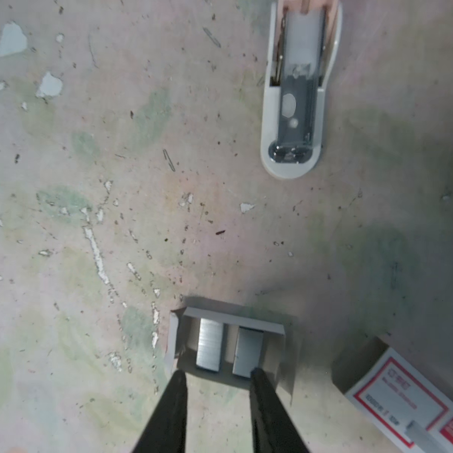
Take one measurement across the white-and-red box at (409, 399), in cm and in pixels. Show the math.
True size ≈ 2.9 cm
Edge pixels: (382, 431), (427, 379)
Size in the image = √((427 − 382)² + (431 − 379)²) = 69 px
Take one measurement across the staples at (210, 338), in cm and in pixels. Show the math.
True size ≈ 2.4 cm
Edge pixels: (207, 370), (212, 320)
Size in the image = √((212 − 207)² + (370 − 320)²) = 50 px
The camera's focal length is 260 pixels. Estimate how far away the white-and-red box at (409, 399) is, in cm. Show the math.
Distance = focal length × true size ÷ size in the image = 260 × 2.9 ÷ 69 = 10.9 cm
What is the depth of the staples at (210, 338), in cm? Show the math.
Distance = focal length × true size ÷ size in the image = 260 × 2.4 ÷ 50 = 12.5 cm
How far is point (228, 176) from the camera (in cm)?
13.1
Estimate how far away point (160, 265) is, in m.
0.14
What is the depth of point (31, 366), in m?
0.15
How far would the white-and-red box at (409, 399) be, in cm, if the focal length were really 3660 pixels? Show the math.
Distance = focal length × true size ÷ size in the image = 3660 × 2.9 ÷ 69 = 153.8 cm
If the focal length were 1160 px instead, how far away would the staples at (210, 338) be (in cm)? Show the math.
Distance = focal length × true size ÷ size in the image = 1160 × 2.4 ÷ 50 = 55.7 cm
